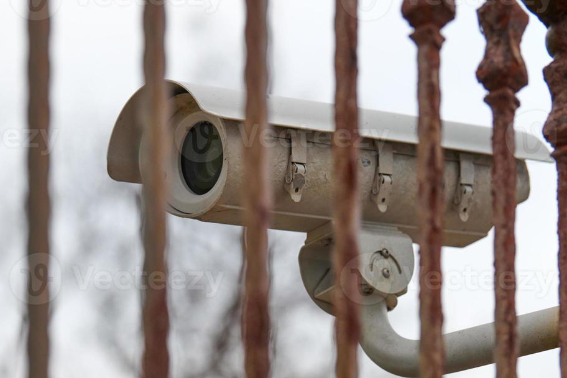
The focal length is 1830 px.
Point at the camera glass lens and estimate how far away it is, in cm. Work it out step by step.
Location: (202, 157)
Opposite edges: (199, 194), (204, 120)
Size in pixels = sqrt((204 - 199)^2 + (194 - 120)^2) = 74 px
Real size ≈ 6.4 cm
Depth = focal length * real size / size in pixels = 1830 * 6.4 / 74 = 158.3 cm
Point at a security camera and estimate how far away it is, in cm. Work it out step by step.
Location: (312, 191)
Opposite edges: (119, 122), (477, 239)
Size in pixels = sqrt((477 - 119)^2 + (239 - 122)^2) = 377 px
Real size ≈ 35.2 cm
Depth = focal length * real size / size in pixels = 1830 * 35.2 / 377 = 170.9 cm
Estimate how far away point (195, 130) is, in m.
1.58
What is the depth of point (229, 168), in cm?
155.5
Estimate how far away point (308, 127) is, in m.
1.65
